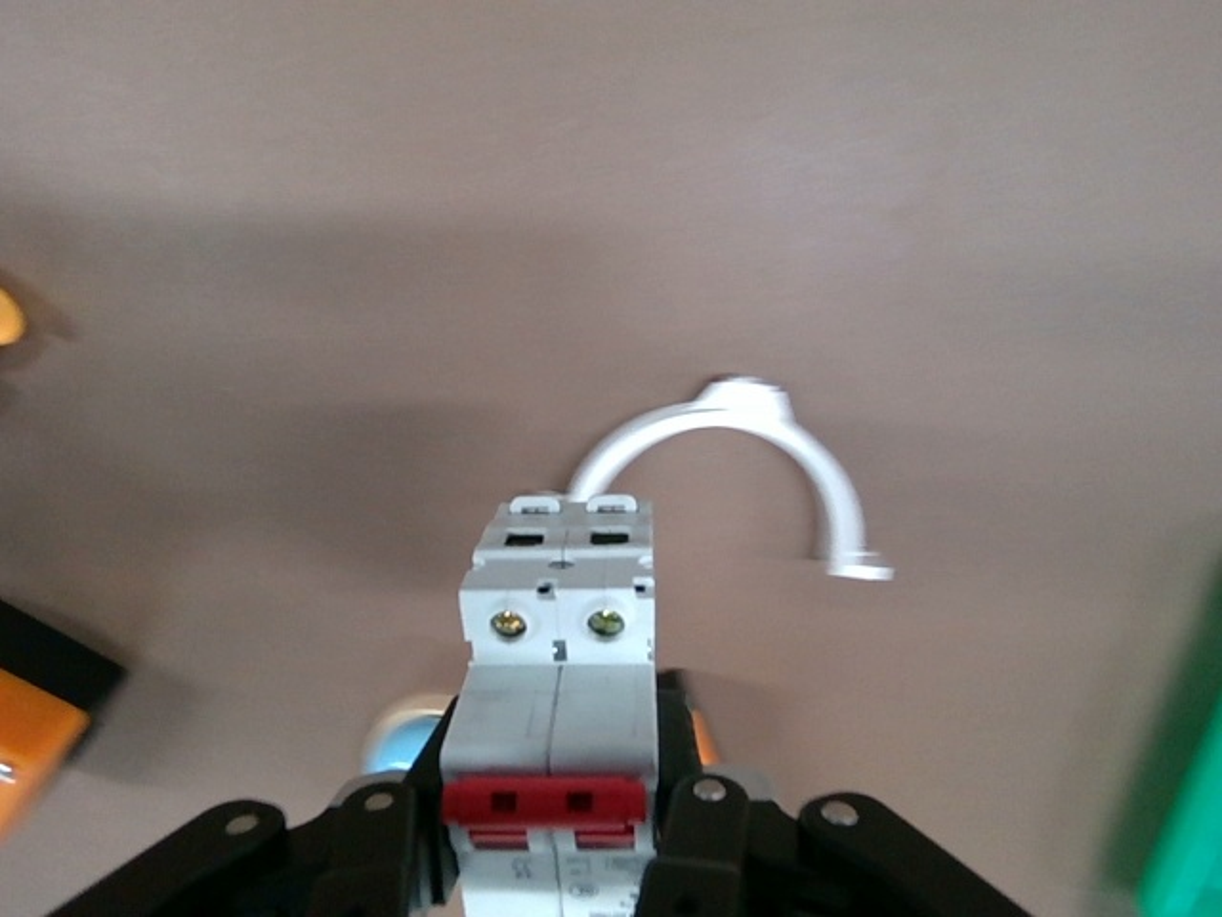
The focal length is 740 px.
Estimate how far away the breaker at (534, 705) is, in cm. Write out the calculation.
Physical size ≈ 3.5 cm
Opposite edges: (457, 705), (655, 705)
Apparent size = 655 − 457 = 198 px
Distance from the camera = focal length × physical size / apparent size = 740 × 3.5 / 198 = 13.1 cm
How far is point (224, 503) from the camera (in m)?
0.323
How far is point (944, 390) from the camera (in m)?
0.311
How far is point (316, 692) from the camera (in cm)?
35.4
